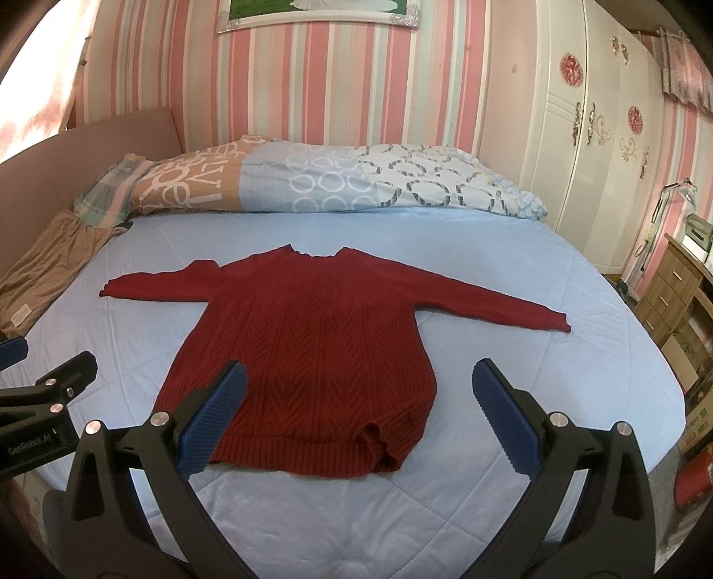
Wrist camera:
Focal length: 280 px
Seen from the camera, the spot at pixel (163, 473) lies at a depth of 43 mm.
The estimated depth of the spot at pixel (164, 298) from the camera is 510 mm.
Out of the spot at pixel (307, 148) and the spot at pixel (420, 287), the one further from the camera is the spot at pixel (307, 148).
From the look of it, the spot at pixel (242, 280) is 575 mm from the camera.
Measured point to point, the spot at pixel (242, 280) and the spot at pixel (574, 238) are 1926 mm apart.
